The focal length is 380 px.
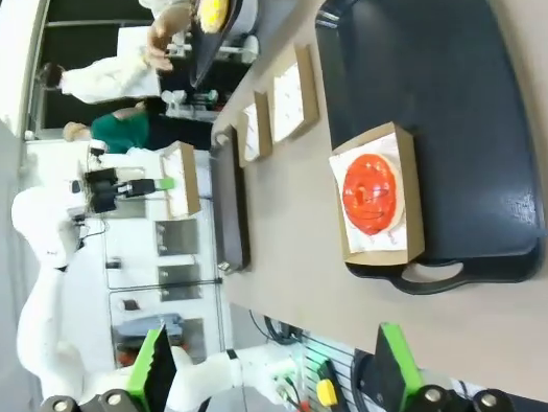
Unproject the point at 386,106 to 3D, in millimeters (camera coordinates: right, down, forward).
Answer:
(133, -119, 426)

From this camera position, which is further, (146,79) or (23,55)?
(23,55)

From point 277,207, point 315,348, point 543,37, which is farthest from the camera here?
point 315,348

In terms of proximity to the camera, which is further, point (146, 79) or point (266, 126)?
point (146, 79)

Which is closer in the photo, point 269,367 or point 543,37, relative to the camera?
point 543,37

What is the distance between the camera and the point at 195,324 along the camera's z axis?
14.177 ft

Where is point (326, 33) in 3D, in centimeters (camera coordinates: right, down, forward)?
(7.7, -25.4, 51.7)

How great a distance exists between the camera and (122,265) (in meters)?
4.167

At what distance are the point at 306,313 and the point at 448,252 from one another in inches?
14.13

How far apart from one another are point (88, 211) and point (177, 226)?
12.472 ft

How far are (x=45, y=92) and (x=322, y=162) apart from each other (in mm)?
4923

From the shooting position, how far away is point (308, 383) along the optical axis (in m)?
0.964

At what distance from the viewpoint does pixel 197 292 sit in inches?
172.62

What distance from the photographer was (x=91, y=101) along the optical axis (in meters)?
2.343

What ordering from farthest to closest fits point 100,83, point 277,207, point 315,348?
point 100,83
point 315,348
point 277,207

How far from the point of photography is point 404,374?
9.7cm

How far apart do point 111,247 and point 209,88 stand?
2.430 meters

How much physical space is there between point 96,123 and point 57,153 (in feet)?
6.187

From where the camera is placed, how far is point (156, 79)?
7.900 ft

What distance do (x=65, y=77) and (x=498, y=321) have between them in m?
2.922

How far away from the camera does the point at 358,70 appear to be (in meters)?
0.476

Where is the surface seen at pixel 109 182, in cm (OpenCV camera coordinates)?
(-33.5, -5.1, 72.2)

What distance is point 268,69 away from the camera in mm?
781
